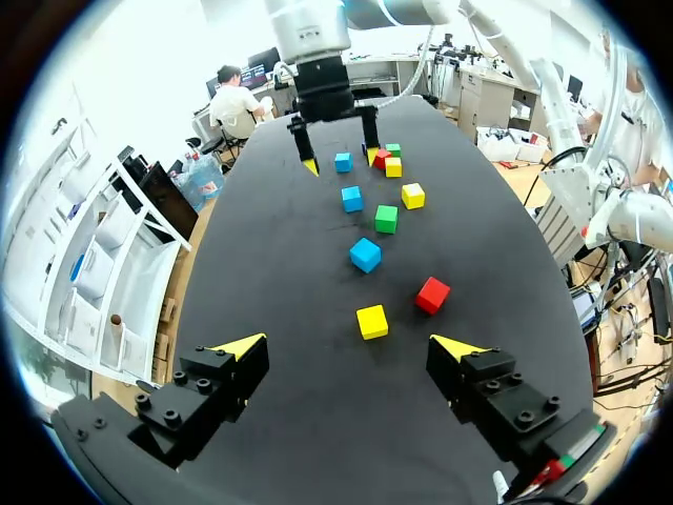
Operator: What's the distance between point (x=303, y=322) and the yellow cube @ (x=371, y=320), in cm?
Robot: 9.6
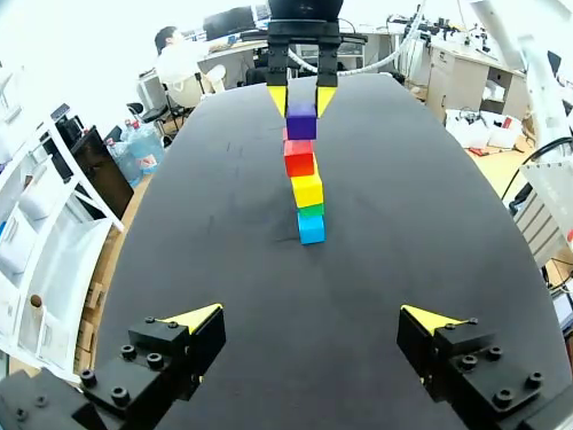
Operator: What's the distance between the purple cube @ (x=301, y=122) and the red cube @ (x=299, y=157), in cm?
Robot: 3.7
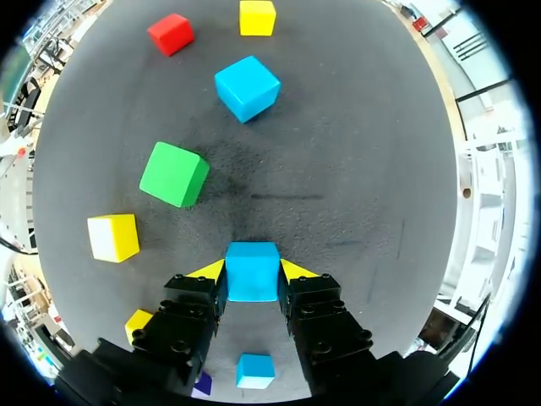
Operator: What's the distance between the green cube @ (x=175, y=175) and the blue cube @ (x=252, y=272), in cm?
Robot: 6.7
